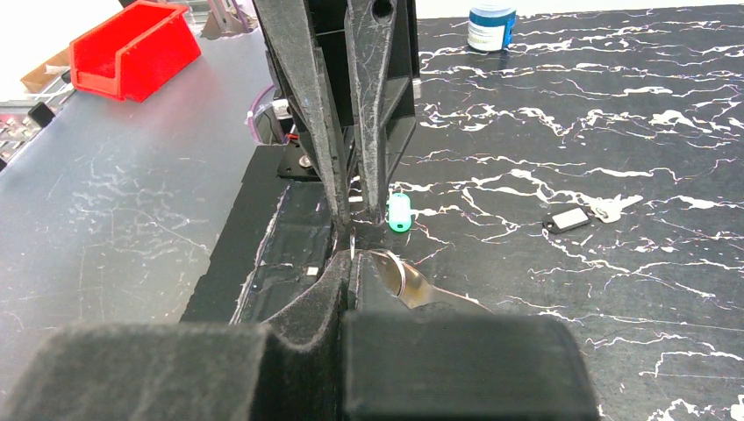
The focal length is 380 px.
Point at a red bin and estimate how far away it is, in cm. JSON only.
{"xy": [138, 48], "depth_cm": 55.2}
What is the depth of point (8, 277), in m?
0.413
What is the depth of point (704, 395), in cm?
26.6
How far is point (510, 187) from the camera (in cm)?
39.9
